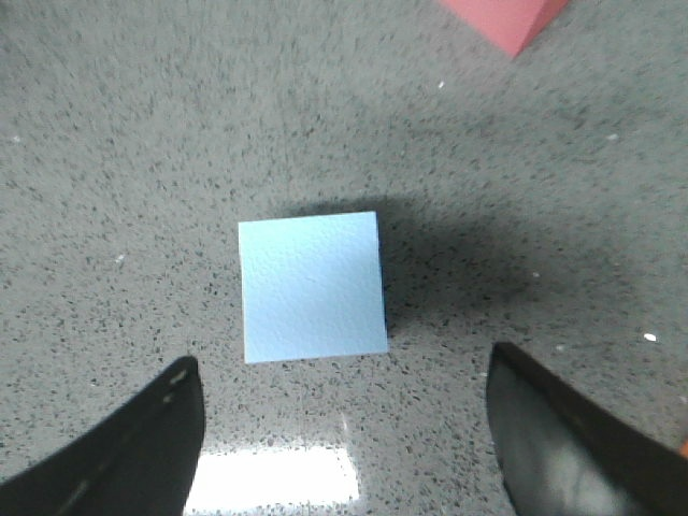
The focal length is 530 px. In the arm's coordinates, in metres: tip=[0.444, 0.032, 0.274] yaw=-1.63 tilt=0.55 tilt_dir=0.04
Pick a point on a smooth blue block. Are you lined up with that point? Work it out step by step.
Smooth blue block: at (312, 278)
Where the gripper would land: (373, 364)
Offset right in the image ~ -0.023 m
Offset up in the image ~ 0.038 m
Image right, in the arm's axes = (cos(yaw), sin(yaw)) = (cos(-1.63), sin(-1.63)) = (-0.059, -0.998)
Image up, in the arm's axes = (-sin(yaw), cos(yaw)) = (0.998, -0.059)
Move = offset right * image right + offset up * image up = -0.023 * (-0.059, -0.998) + 0.038 * (0.998, -0.059) = (0.039, 0.021) m
Target = tip + move = (0.444, 0.032) + (0.039, 0.021) = (0.483, 0.053) m
Length of the move = sqrt(0.039**2 + 0.021**2) = 0.044 m
Lined up (within 0.02 m)? 0.044 >= 0.02, so no
